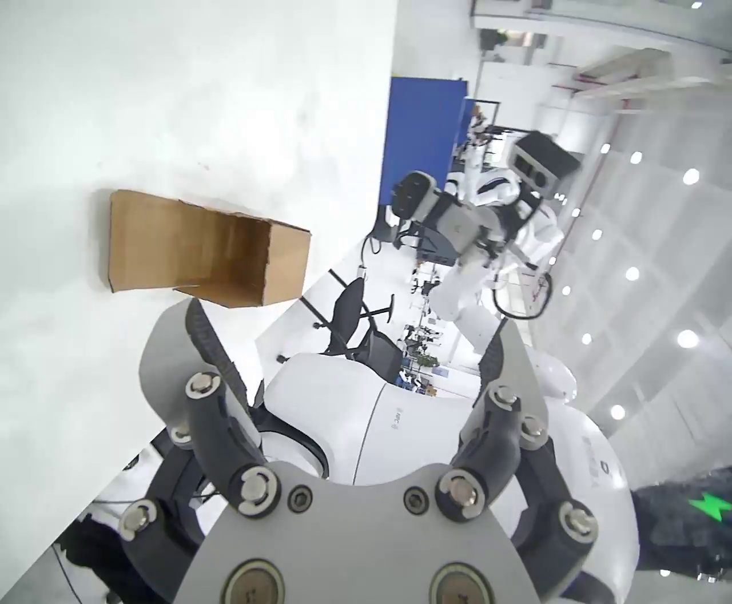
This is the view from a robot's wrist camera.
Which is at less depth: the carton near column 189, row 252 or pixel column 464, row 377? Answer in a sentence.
The carton near column 189, row 252 is closest.
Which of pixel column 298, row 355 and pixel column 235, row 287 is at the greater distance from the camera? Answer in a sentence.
Pixel column 298, row 355 is farther.
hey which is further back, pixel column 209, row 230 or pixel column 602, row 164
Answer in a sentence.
I'd go with pixel column 602, row 164.
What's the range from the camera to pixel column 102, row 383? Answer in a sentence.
That's 8.5 in.
